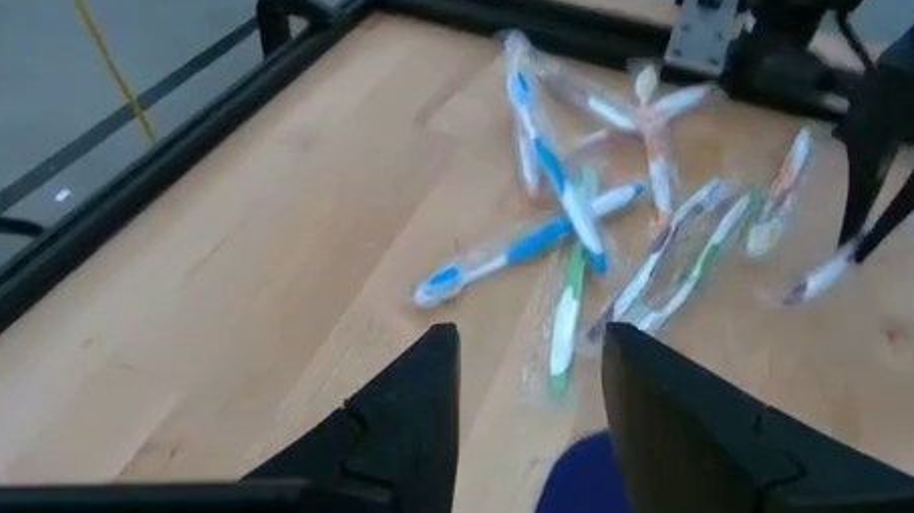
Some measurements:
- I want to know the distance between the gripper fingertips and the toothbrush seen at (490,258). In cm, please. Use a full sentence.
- The gap between the jaw tips and the toothbrush seen at (490,258) is about 29.1 cm.
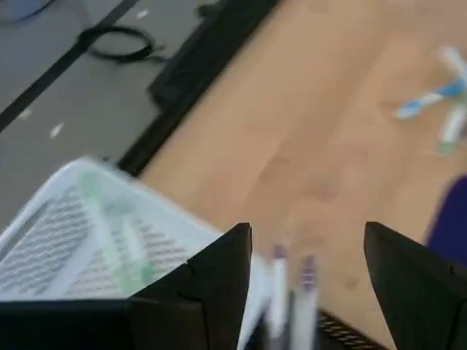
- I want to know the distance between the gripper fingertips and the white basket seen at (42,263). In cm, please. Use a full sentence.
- The gap between the jaw tips and the white basket seen at (42,263) is about 27.5 cm.
